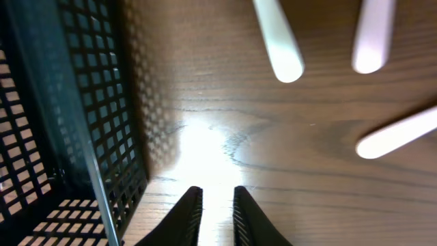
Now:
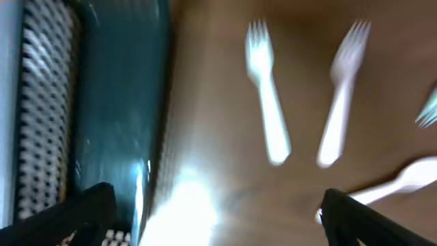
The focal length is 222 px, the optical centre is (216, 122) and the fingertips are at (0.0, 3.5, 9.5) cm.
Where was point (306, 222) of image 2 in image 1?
[343, 160]
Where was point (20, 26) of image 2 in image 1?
out of view
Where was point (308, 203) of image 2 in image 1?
[345, 133]
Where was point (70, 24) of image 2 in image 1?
out of view
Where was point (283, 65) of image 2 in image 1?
out of view
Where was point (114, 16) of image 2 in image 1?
out of view
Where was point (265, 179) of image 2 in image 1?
[278, 109]
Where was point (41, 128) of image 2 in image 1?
out of view
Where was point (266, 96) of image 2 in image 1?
out of view
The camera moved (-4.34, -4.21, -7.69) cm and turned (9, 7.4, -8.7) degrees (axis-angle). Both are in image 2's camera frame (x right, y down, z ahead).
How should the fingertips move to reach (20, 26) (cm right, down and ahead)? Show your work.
In image 1: out of view, so can't triangulate
Depth by eye: about 18.6 cm
Right of the camera: about -16.6 cm
Down from the camera: about -8.1 cm
Offset = (right, down, depth) - fingertips = (-16.6, -8.1, 18.6) - (0.0, 3.5, 9.5) = (-16.6, -11.6, 9.1) cm
Is that point where the fingertips would close? no
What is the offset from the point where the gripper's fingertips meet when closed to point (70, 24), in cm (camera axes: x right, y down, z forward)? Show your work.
In image 1: out of view, so can't triangulate
Depth by eye: about 23.6 cm
Right of the camera: about -15.7 cm
Down from the camera: about -10.5 cm
Offset = (right, down, depth) - fingertips = (-15.7, -10.5, 23.6) - (0.0, 3.5, 9.5) = (-15.7, -14.0, 14.1) cm
Is that point where the fingertips would close? no
